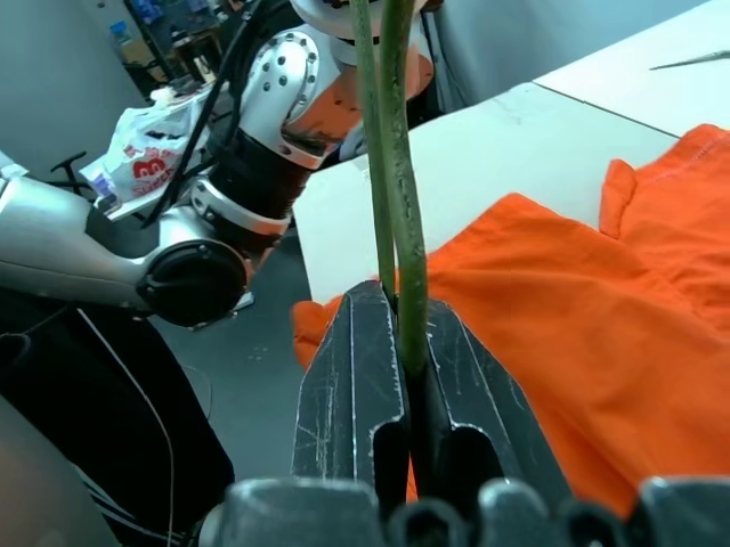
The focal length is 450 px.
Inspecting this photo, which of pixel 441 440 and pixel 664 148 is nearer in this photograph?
pixel 441 440

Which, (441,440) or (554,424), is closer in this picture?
(441,440)

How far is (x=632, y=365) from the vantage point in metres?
0.237

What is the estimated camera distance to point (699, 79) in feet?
1.594

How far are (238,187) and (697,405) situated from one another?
0.864ft

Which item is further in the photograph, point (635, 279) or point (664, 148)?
point (664, 148)

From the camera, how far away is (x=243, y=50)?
0.829ft

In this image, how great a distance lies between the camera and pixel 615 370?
0.239 metres

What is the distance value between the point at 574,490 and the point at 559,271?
0.153 meters

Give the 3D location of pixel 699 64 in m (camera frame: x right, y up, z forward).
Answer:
(0.389, 0.235, 0.511)

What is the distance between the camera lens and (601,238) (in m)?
0.319

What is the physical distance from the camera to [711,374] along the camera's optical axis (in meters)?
0.218

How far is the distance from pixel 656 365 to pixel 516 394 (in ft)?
0.708

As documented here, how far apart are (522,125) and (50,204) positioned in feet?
1.619

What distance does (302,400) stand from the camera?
0.064 metres

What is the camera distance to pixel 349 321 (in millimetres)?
75

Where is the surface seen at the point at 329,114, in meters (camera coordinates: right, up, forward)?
(-0.016, 0.087, 0.252)
